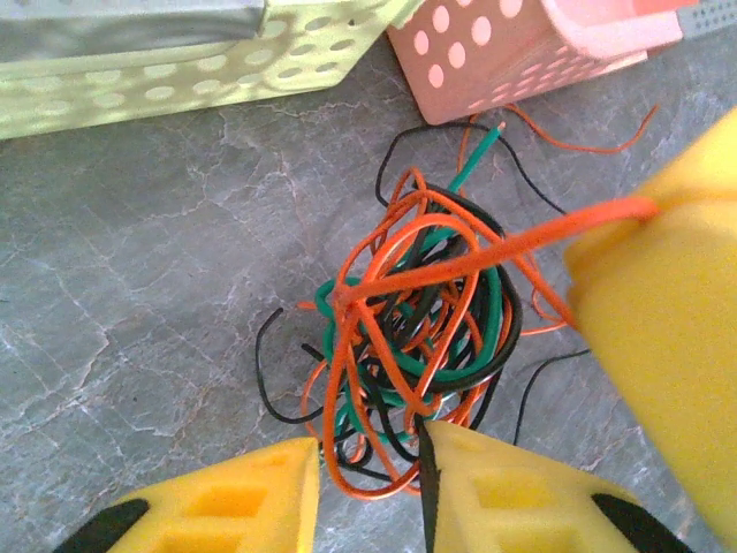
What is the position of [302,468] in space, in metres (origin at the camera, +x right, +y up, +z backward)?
(-0.010, -0.031, -0.073)

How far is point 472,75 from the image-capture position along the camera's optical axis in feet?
0.557

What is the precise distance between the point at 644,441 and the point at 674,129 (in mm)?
199

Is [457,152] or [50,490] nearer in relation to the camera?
[50,490]

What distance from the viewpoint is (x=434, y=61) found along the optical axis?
0.182m

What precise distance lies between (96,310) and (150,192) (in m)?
0.044

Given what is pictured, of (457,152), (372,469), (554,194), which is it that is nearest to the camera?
(372,469)

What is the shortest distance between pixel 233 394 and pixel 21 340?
6.7 cm

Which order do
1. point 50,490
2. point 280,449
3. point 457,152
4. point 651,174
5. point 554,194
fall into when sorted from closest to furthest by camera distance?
point 280,449 < point 50,490 < point 457,152 < point 554,194 < point 651,174

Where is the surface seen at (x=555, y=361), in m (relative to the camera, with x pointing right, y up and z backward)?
(0.097, -0.042, -0.227)

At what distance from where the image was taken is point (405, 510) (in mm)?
184

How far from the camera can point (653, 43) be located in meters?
0.151

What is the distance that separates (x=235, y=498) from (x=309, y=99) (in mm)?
160

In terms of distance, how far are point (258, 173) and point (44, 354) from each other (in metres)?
0.094

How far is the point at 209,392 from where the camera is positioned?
0.158 meters

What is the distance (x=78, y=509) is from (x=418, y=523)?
12.4 centimetres

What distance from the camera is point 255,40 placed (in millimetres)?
121

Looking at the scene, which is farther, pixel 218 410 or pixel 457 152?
pixel 457 152

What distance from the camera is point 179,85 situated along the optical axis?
0.442 feet

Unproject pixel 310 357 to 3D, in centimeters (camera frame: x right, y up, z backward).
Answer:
(-2.0, -3.1, -17.5)

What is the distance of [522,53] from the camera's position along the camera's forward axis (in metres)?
0.147

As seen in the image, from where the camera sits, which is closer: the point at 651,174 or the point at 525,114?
the point at 525,114

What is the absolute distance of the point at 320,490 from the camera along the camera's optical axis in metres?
0.170
